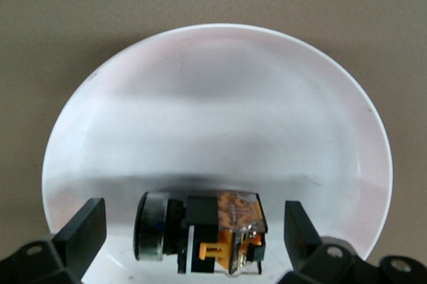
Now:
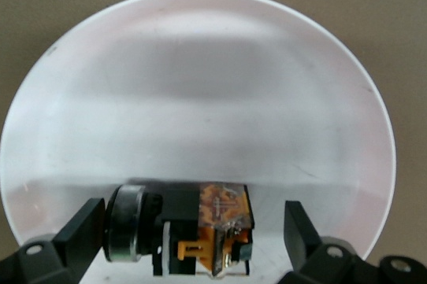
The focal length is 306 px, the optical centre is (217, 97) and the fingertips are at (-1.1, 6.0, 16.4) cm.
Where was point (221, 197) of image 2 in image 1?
[236, 204]
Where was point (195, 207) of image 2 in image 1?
[214, 212]
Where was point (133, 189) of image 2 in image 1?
[159, 196]
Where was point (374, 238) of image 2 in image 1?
[374, 239]
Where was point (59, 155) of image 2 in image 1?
[93, 162]
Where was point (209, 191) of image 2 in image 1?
[225, 198]
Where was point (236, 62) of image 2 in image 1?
[251, 83]
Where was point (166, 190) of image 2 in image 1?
[188, 197]
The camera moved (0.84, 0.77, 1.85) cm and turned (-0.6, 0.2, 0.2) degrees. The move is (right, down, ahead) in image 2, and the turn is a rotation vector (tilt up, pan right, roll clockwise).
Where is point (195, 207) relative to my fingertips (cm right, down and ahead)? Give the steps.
In image 1: (214, 212)
Lens distortion: small
With the camera's turn undone = (214, 212) rotated by (0.6, -0.2, -0.2) degrees = (213, 208)
Disparity in x = 213 - 195 = 18 px
Pixels from centre = 213 - 217 = -4 px
Depth = (focal length * move right - pixels from centre * move ahead) / disparity = (306 * 0.84 - (-4) * 1.85) / 18 = (257.04 - (-7.4)) / 18 = 264.44 / 18 = 14.7 cm
Right of the camera = (x - centre x) * depth / focal length = (195 - 217) * 14.7 / 306 = -1.1 cm
Down from the camera = (y - centre y) * depth / focal length = (207 - 97) * 14.7 / 306 = 5.3 cm
Offset = (right, down, depth) - fingertips = (-1.1, 5.3, 14.7) - (-1.1, 6.0, 16.4) = (0.0, -0.7, -1.7) cm
Is that point where the fingertips would close? yes
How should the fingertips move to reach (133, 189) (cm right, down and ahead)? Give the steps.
In image 1: (159, 196)
Lens distortion: small
With the camera's turn undone = (159, 196) rotated by (0.6, -0.2, -0.2) degrees = (158, 193)
Disparity in x = 158 - 133 = 25 px
Pixels from centre = 158 - 217 = -59 px
Depth = (focal length * move right - pixels from centre * move ahead) / disparity = (306 * 0.84 - (-59) * 1.85) / 25 = (257.04 - (-109.15)) / 25 = 366.19 / 25 = 14.6 cm
Right of the camera = (x - centre x) * depth / focal length = (133 - 217) * 14.6 / 306 = -4.0 cm
Down from the camera = (y - centre y) * depth / focal length = (189 - 97) * 14.6 / 306 = 4.4 cm
Offset = (right, down, depth) - fingertips = (-4.0, 4.4, 14.6) - (-1.1, 6.0, 16.4) = (-2.9, -1.6, -1.8) cm
Is that point where the fingertips would close? maybe
